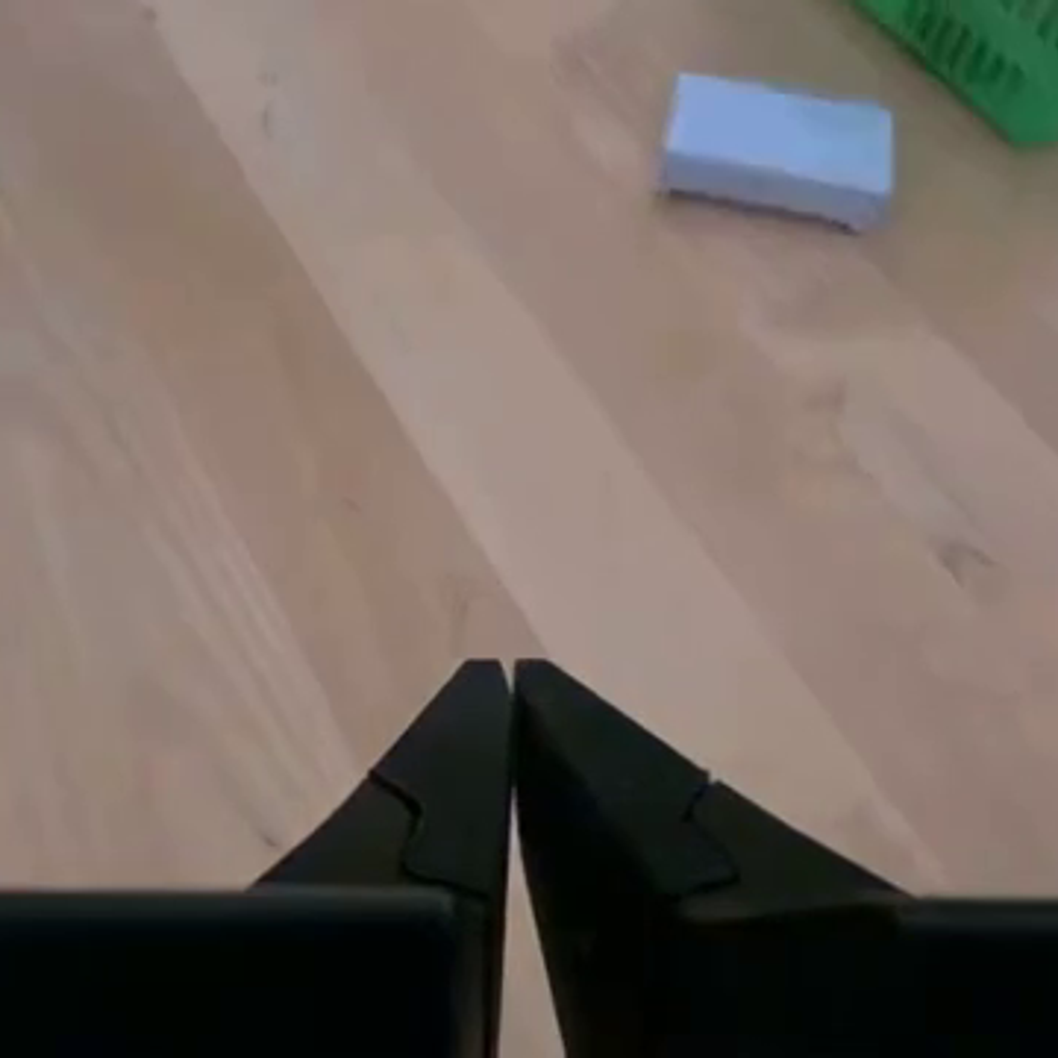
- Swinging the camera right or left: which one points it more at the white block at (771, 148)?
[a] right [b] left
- [a] right
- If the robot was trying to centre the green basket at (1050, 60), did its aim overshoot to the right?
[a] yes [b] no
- [b] no
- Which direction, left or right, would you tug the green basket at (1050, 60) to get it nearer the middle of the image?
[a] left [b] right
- [a] left
